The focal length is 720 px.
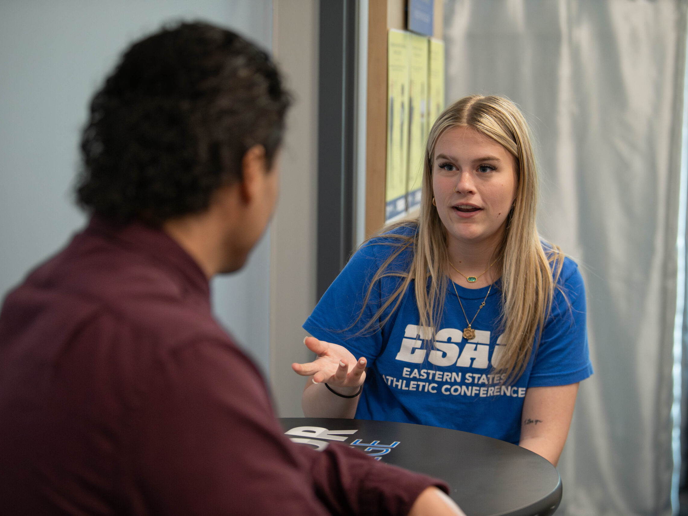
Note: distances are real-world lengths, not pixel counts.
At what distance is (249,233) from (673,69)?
8.95 ft

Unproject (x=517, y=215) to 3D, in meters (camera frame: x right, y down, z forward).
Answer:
(0.42, -0.10, 1.73)

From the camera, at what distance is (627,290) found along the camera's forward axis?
3.04m

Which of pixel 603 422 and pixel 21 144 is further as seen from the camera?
pixel 603 422

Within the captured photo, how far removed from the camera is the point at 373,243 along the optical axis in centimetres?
182

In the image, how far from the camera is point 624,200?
3.01 meters

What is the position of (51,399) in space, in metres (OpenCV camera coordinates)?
(-0.22, 0.11, 0.55)

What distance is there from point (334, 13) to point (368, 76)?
9.9 inches

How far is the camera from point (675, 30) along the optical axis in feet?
9.47

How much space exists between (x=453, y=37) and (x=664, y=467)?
6.71ft

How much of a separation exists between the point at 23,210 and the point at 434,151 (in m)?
0.94

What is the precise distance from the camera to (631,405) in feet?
10.1

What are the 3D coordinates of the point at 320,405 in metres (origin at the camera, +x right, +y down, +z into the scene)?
(-0.05, 0.33, 1.60)

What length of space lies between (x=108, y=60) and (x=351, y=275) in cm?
73

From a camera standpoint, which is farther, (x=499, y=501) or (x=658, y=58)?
(x=658, y=58)

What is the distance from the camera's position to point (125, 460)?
1.78ft

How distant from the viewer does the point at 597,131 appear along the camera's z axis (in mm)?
3004

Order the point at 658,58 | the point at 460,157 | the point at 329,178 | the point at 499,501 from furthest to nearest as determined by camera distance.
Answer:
the point at 658,58 > the point at 329,178 > the point at 460,157 > the point at 499,501

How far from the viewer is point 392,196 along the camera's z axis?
257 centimetres

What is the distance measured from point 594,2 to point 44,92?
2397mm

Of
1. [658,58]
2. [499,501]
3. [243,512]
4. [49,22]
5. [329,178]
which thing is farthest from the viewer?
[658,58]

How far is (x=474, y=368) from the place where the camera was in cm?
165

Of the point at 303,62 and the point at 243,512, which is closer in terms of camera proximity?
the point at 243,512
